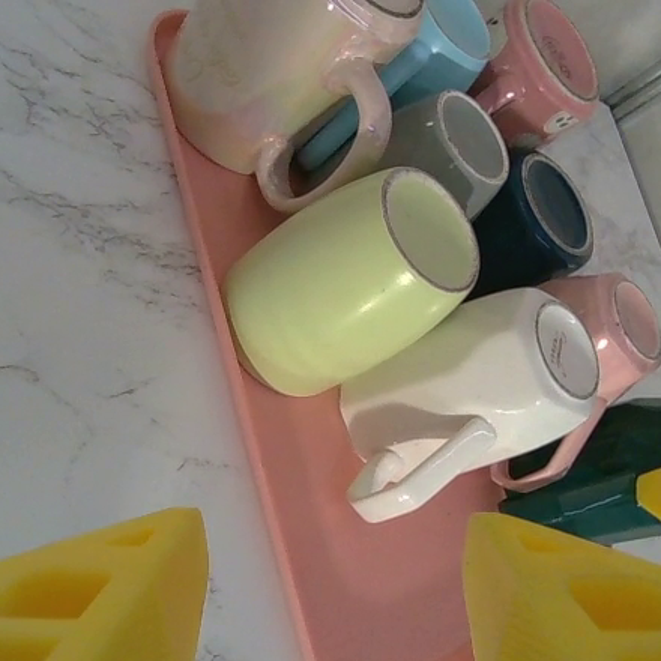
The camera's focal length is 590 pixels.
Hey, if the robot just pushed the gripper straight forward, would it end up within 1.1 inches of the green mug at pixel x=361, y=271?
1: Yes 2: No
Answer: 1
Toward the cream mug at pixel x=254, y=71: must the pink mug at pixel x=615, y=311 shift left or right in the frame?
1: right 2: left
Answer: 2
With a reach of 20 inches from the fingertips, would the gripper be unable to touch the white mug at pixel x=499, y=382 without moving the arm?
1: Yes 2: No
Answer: 2
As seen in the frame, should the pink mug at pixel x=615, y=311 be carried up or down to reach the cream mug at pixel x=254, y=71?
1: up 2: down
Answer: 1
